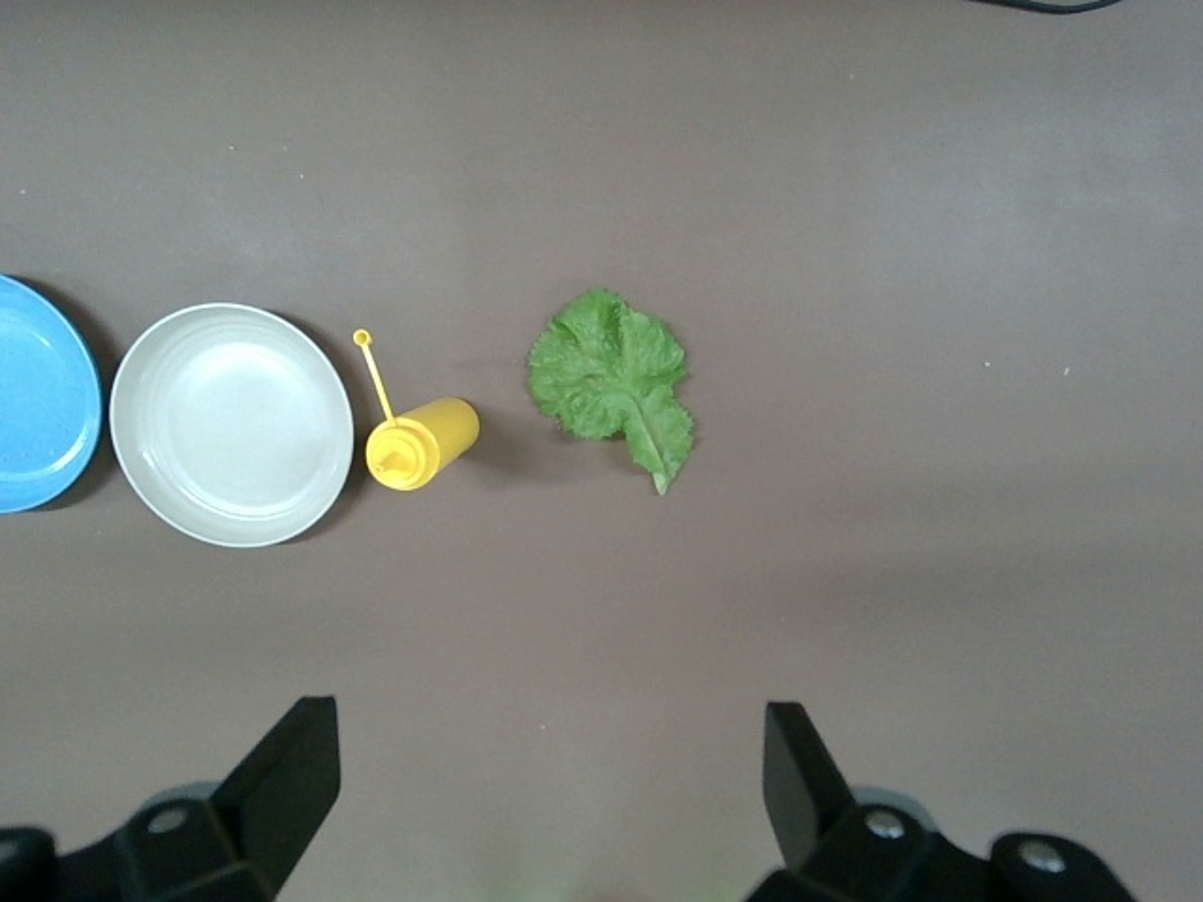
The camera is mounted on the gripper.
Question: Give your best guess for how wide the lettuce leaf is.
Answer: Around 14.1 centimetres across.

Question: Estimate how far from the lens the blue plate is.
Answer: Around 58.1 centimetres.

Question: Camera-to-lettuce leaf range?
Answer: Roughly 57.4 centimetres from the viewpoint.

